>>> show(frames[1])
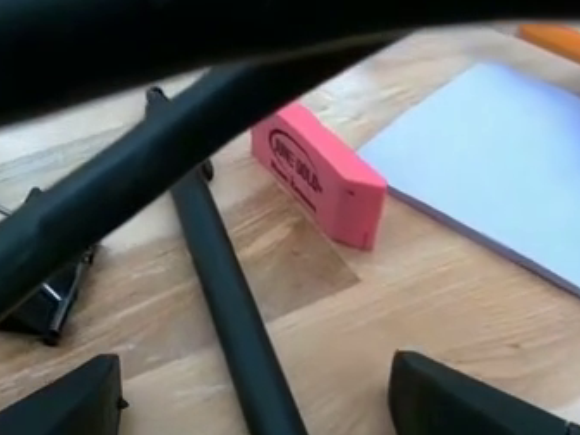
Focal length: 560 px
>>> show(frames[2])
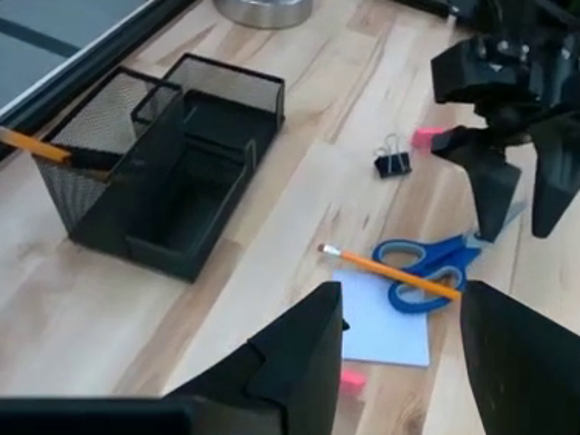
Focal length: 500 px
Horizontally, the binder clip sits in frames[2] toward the right.
